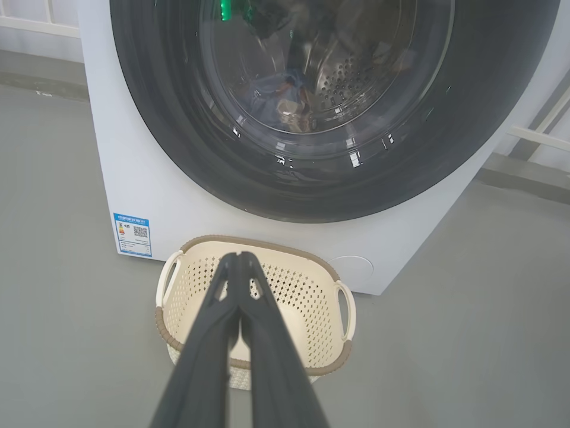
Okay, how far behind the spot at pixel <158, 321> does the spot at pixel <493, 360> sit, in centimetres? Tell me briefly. Roughly 24.5 cm.
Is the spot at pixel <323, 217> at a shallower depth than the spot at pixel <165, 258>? yes
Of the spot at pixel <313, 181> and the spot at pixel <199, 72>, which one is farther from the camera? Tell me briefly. The spot at pixel <313, 181>, I'd say.
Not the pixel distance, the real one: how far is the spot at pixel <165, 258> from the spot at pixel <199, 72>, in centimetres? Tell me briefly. 37.4 cm or so.
